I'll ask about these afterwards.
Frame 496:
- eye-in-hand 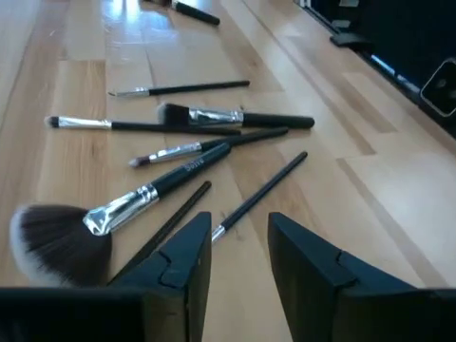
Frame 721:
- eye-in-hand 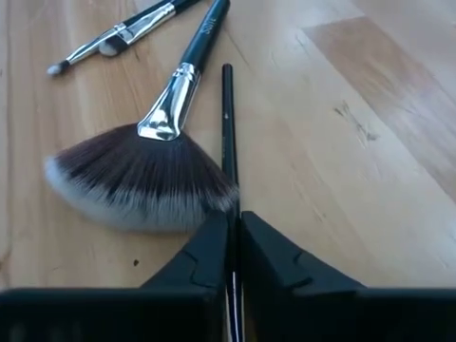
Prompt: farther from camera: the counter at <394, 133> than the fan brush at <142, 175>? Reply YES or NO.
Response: YES

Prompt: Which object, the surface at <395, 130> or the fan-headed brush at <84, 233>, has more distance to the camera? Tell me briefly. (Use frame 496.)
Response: Probably the surface at <395, 130>.

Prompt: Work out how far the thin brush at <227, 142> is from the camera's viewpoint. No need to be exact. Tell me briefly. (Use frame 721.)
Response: Close to 13 centimeters.

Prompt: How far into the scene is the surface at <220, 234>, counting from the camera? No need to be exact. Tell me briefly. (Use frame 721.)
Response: Around 9 centimeters.

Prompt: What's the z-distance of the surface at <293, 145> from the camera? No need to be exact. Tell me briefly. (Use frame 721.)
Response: Close to 14 centimeters.

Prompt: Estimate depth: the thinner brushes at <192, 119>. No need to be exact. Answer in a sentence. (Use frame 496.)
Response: I'd estimate 25 centimeters.

